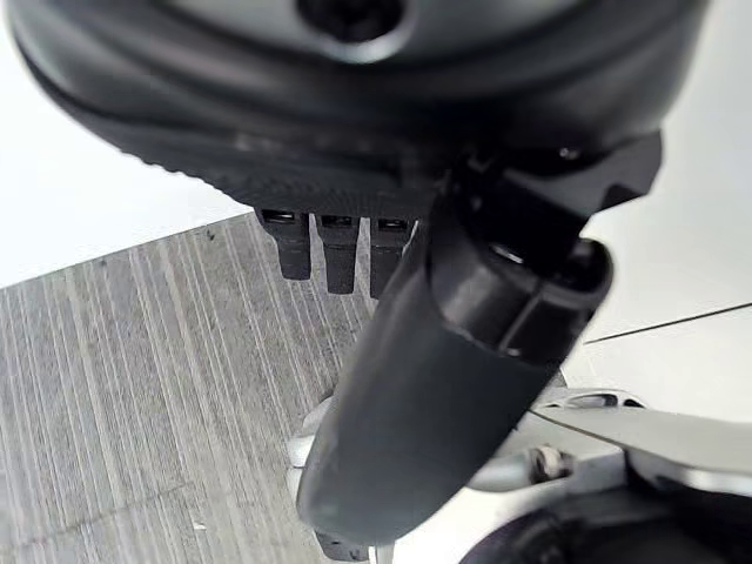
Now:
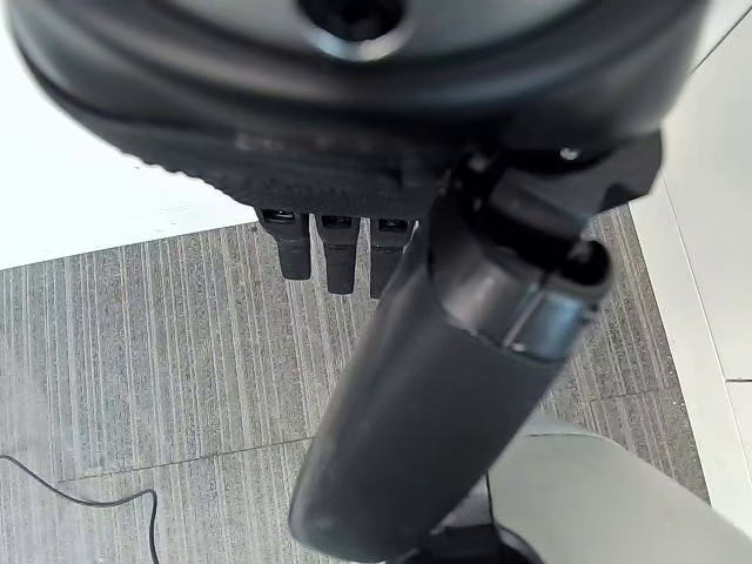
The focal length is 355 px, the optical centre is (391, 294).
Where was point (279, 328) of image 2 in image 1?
[139, 367]
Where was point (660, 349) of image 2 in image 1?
hidden
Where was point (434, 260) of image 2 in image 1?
on the gripper
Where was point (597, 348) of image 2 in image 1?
hidden
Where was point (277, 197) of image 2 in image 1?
on the gripper
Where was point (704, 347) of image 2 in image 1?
hidden
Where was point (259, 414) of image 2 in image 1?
[124, 467]
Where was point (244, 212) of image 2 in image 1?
[86, 245]
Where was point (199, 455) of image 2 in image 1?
[61, 524]
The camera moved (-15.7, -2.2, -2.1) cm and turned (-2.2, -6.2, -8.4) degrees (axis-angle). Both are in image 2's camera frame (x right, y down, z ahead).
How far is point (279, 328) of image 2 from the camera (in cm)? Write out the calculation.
Match in image 1: (139, 367)
Lens distortion: small
Without the rotation = (139, 367) rotated by (2.2, 6.2, 8.4) degrees = (188, 316)
Disparity in x = 188 - 279 = -91 px
Pixels from centre = 188 - 391 = -203 px
Depth = (focal length * move right - pixels from centre * move ahead) / disparity = (355 * (-15.7) - (-203) * (-2.1)) / (-91) = (-5573.5 - 426.3) / (-91) = -5999.8 / (-91) = 65.9 cm
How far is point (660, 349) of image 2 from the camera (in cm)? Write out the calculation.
Match in image 1: hidden, so can't triangulate
Depth ~ 62.7 cm
